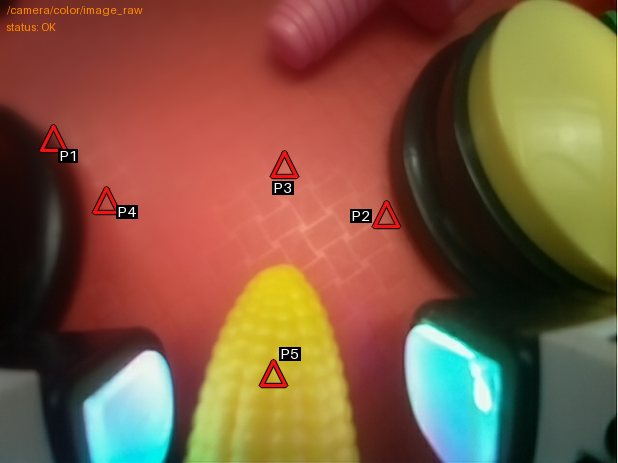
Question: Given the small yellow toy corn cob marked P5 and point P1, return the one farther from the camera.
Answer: Point P1

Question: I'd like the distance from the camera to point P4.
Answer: 3.3 inches

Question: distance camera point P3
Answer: 3.5 inches

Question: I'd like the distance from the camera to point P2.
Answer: 3.4 inches

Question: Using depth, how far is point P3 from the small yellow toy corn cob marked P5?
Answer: 2.2 inches

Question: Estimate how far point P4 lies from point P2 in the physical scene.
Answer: 3.0 inches

